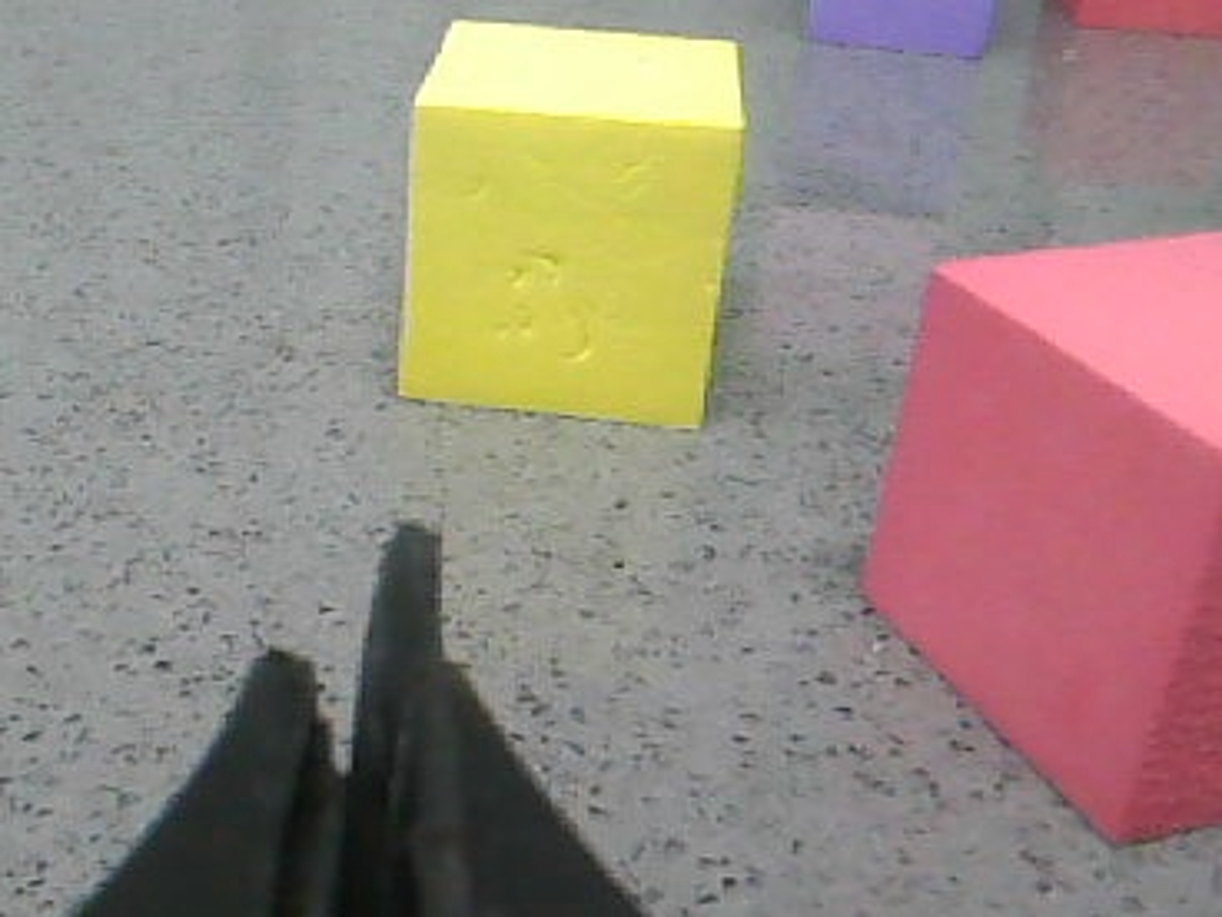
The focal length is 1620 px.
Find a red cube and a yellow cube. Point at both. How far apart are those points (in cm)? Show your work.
Red cube: at (1170, 516), depth ≈ 20.2 cm
Yellow cube: at (576, 217), depth ≈ 30.2 cm
Difference across the image ≈ 7.8 cm
Depth difference = 30.2 - 20.2 = 10.0 cm
Total distance = √(difference across the image² + depth difference²) = √(7.8² + 10.0²) = 12.7 cm
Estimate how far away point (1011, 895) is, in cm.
20.9
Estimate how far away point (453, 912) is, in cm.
8.3
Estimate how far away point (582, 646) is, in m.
0.25
